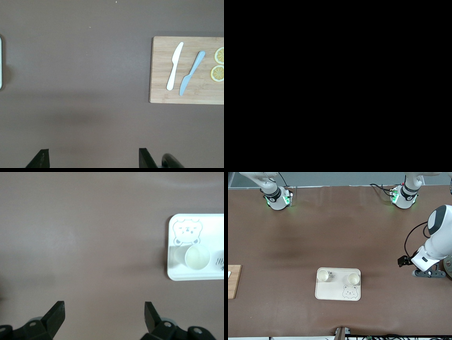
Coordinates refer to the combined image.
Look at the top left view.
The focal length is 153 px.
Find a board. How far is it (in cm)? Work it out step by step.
Position in the image: (162, 86)
Edges: (189, 103), (190, 36)
Apparent span = sqrt((190 - 189)^2 + (103 - 36)^2) = 67 px
Actual span: about 24.0 cm
Depth = focal length * actual span / apparent span = 153 * 24.0 / 67 = 54.8 cm
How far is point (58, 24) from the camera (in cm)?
54.8
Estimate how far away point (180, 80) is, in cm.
55.2
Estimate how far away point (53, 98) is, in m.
0.582
